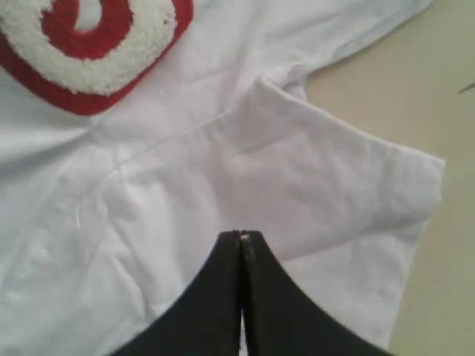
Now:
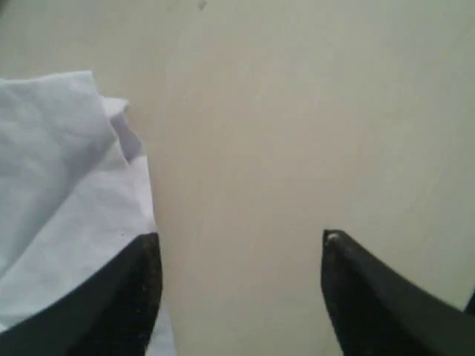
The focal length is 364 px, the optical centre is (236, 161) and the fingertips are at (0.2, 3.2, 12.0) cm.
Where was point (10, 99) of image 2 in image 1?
[362, 150]
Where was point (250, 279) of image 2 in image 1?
out of view
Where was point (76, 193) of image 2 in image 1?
[355, 244]
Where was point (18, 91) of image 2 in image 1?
[374, 147]
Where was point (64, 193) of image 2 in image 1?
[347, 239]
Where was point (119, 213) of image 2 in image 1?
[384, 276]
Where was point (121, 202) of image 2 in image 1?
[393, 269]
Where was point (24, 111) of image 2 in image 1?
[366, 164]
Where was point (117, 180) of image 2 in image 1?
[401, 250]
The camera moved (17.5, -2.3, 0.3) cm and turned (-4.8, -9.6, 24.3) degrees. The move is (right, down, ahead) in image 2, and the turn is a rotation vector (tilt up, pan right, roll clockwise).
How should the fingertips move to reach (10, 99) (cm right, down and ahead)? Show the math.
Match in image 1: (362, 150)
Lens distortion: small
Without the rotation = (362, 150) rotated by (4.8, 9.6, -24.3) degrees = (411, 49)
Shift in x = 411 - 10 = 401 px
Pixels from centre = 411 - 236 = 175 px
Depth = (focal length * move right - pixels from centre * move ahead) / shift = (364 * 17.5 - 175 * 0.3) / 401 = (6370 - 52.5) / 401 = 6317.5 / 401 = 15.8 cm
Right of the camera ≈ -9.6 cm
Down from the camera ≈ -2.7 cm
Offset = (right, down, depth) - fingertips = (-9.6, -2.7, 15.8) - (0.2, 3.2, 12.0) = (-9.8, -5.9, 3.8) cm
If I closed now, would that point be between the fingertips? no
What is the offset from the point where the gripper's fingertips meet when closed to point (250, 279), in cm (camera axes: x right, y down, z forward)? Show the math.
Match in image 1: out of view, so can't triangulate
Estimated depth ≈ 19.2 cm
Right of the camera = (x - centre x) * depth / focal length = (250 - 236) * 19.2 / 364 = 0.7 cm
Down from the camera = (y - centre y) * depth / focal length = (279 - 161) * 19.2 / 364 = 6.2 cm
Offset = (right, down, depth) - fingertips = (0.7, 6.2, 19.2) - (0.2, 3.2, 12.0) = (0.5, 3.0, 7.2) cm
If I closed now, would that point be between the fingertips? no
